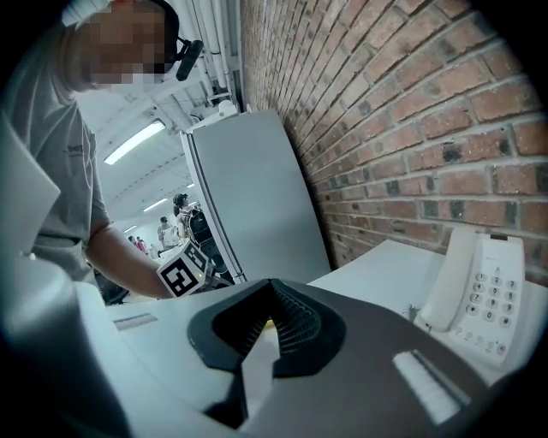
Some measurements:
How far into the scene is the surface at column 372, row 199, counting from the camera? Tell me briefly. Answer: Along the camera's viewing axis, the surface at column 372, row 199 is 36.8 cm out.
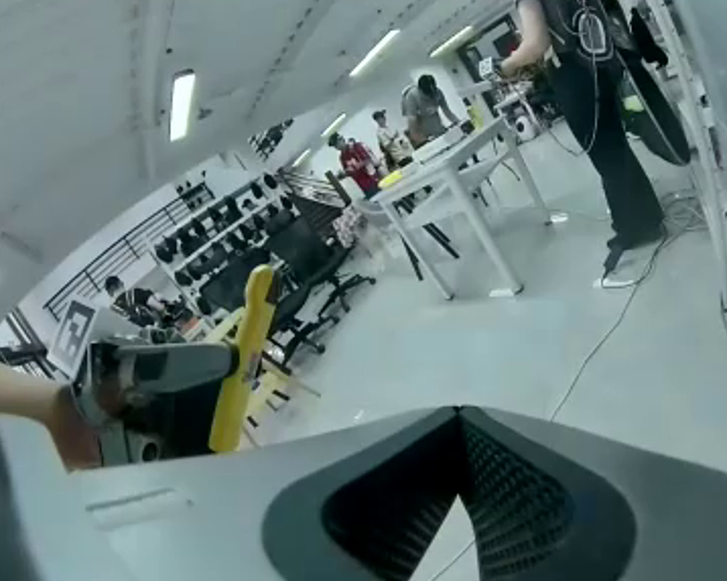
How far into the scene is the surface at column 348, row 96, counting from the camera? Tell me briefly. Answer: Along the camera's viewing axis, the surface at column 348, row 96 is 408.8 cm out.
